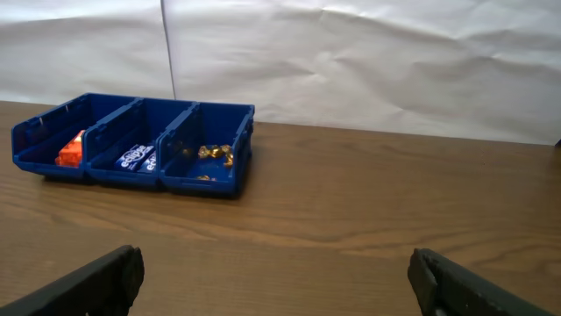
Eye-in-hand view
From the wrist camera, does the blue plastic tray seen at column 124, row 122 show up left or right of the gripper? Left
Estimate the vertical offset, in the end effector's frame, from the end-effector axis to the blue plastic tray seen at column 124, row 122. 81mm down
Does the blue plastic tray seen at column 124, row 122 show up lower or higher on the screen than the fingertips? Higher
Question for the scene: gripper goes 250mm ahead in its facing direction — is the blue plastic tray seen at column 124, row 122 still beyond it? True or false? True
